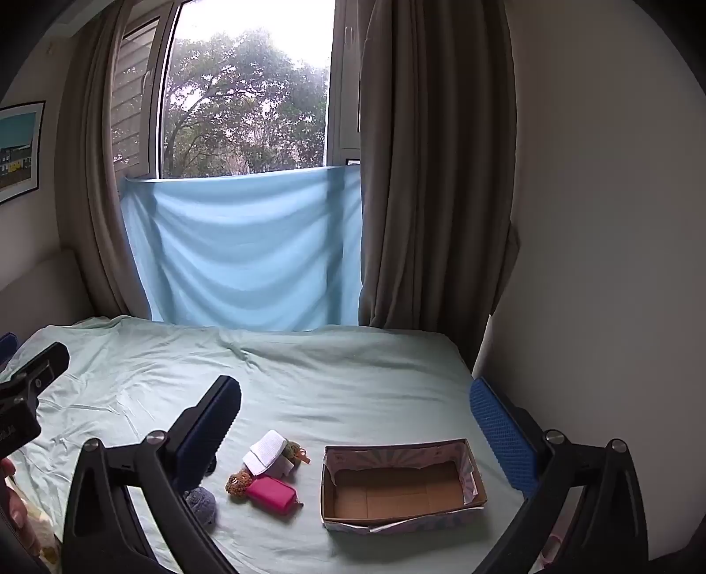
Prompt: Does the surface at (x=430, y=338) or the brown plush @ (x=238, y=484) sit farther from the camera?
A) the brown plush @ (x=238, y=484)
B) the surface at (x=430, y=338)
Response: B) the surface at (x=430, y=338)

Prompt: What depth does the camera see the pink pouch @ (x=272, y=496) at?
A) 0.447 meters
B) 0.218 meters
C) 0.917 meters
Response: A) 0.447 meters

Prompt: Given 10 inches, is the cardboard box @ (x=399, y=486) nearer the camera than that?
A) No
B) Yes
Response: A) No

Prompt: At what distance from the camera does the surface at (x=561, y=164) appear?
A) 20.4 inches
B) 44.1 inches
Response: A) 20.4 inches

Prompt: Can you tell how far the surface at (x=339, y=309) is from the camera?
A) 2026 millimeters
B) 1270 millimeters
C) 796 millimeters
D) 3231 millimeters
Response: B) 1270 millimeters

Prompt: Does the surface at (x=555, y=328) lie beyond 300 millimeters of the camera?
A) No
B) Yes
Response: B) Yes

